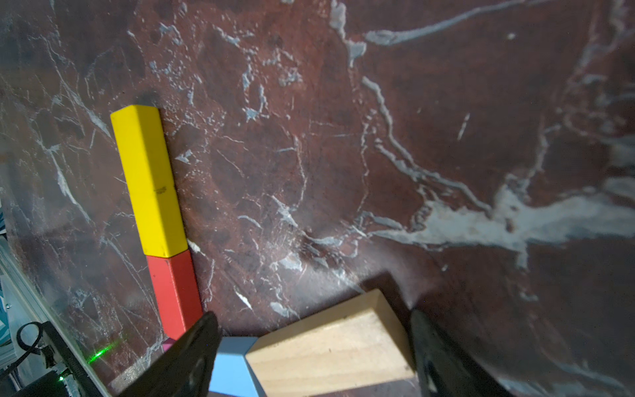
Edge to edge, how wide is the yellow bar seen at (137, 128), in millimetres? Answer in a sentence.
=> To grasp the yellow bar seen at (137, 128), the gripper must open about 31 millimetres.
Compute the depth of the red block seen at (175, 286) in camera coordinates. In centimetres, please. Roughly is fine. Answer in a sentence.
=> Measured from the camera, the red block seen at (175, 286) is 15 centimetres away.
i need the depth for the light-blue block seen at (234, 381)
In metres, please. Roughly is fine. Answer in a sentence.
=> The camera is separated from the light-blue block seen at (234, 381) by 0.14 metres.
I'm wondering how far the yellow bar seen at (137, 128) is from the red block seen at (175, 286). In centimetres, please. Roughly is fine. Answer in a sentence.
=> As the crow flies, the red block seen at (175, 286) to the yellow bar seen at (137, 128) is 10 centimetres.
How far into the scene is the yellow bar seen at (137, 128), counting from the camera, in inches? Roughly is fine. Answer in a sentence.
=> The yellow bar seen at (137, 128) has a depth from the camera of 5 inches.
